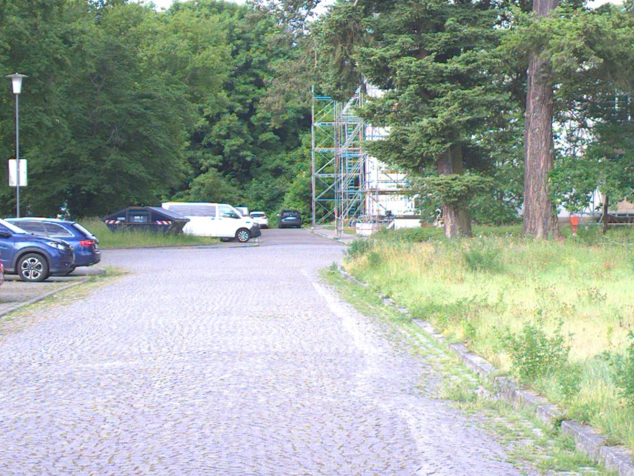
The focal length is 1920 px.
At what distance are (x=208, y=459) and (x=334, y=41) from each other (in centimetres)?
4632

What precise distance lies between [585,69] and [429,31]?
12700 millimetres

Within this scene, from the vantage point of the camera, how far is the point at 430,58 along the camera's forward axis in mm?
55922

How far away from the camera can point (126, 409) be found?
49.9 ft

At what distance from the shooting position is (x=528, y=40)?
52.1m

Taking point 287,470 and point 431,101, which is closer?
point 287,470

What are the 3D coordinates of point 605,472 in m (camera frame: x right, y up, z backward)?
(1.79, -1.45, -11.93)

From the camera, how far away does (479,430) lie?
45.2 ft

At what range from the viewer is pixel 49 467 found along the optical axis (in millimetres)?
11516

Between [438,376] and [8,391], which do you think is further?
[438,376]

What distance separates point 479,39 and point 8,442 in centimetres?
4375

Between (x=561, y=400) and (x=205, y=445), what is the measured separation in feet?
12.0

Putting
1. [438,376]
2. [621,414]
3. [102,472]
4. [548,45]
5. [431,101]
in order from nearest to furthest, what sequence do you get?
1. [102,472]
2. [621,414]
3. [438,376]
4. [548,45]
5. [431,101]

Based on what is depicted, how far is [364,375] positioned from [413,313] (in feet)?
35.8

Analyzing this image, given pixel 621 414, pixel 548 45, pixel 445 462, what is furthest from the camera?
pixel 548 45

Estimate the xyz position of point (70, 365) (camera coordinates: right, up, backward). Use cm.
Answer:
(-255, -131, -1992)

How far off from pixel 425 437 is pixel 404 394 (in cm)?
356

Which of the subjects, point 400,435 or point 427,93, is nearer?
point 400,435

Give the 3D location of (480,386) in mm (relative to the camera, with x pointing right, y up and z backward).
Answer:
(1517, -1366, -17745)

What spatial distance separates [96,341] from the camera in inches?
895

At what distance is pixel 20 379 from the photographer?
1830 cm

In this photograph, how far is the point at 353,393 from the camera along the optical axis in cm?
1650

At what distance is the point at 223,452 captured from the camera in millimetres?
12130
